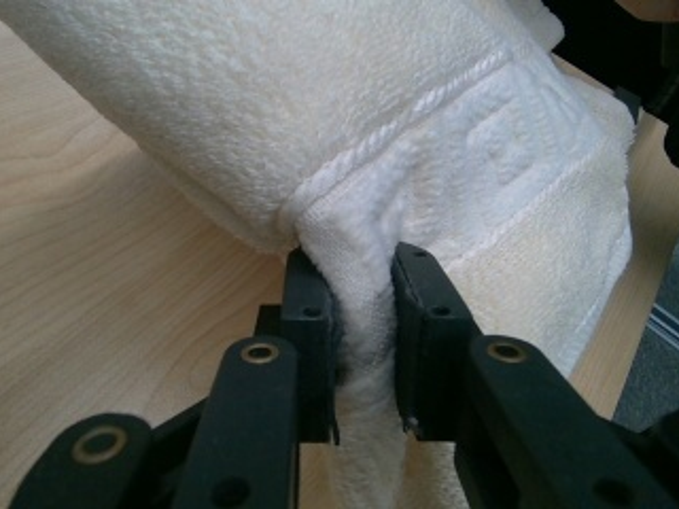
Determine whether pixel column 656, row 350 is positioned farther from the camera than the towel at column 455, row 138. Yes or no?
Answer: Yes
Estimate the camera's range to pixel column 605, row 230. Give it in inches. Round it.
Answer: 7 in
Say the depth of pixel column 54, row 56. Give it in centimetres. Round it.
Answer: 8 cm
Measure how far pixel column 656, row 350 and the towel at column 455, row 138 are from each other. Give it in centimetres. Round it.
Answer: 128 cm
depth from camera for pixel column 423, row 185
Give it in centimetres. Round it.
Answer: 11 cm
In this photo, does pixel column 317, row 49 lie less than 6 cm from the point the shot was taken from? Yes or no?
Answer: No
